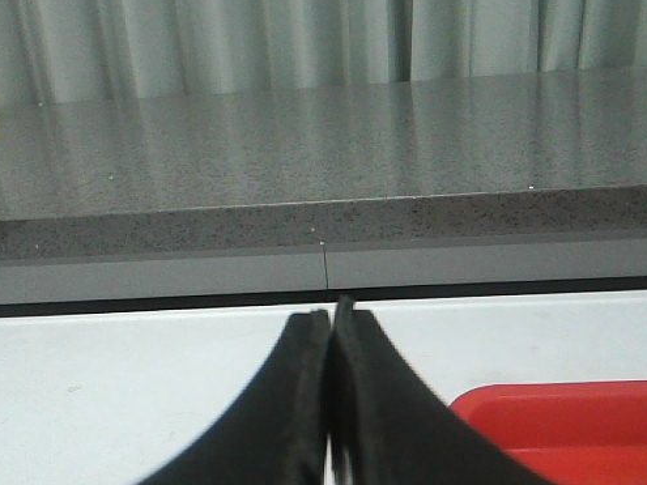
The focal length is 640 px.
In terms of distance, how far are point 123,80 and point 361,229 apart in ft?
2.590

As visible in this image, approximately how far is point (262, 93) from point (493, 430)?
33.07 inches

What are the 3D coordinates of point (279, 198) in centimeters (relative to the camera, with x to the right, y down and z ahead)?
(-3.9, -3.9, 56.1)

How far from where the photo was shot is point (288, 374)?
9.4 centimetres

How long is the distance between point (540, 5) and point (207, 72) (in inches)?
22.98

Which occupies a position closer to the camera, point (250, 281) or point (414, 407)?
point (414, 407)

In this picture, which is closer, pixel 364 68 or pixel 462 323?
pixel 462 323

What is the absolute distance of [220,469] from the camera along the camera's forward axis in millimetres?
69

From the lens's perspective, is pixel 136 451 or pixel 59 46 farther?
pixel 59 46

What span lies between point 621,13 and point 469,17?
25.4 cm

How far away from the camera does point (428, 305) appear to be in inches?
22.08

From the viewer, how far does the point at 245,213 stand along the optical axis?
0.550 metres

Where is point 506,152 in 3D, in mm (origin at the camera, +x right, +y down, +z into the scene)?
(182, -90, 632)

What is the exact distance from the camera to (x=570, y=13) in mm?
1042

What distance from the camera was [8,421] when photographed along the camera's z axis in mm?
460

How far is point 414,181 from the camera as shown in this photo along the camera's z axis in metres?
0.574

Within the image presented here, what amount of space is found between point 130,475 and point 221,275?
0.213m

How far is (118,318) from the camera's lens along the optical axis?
58.3 cm

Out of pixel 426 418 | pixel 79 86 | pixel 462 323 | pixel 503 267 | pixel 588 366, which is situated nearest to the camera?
pixel 426 418

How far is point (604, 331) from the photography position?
1.639 feet

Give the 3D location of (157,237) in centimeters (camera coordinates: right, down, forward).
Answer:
(-14.6, -0.5, 56.5)

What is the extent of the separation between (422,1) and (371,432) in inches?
42.16

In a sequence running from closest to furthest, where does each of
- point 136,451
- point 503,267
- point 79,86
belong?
1. point 136,451
2. point 503,267
3. point 79,86
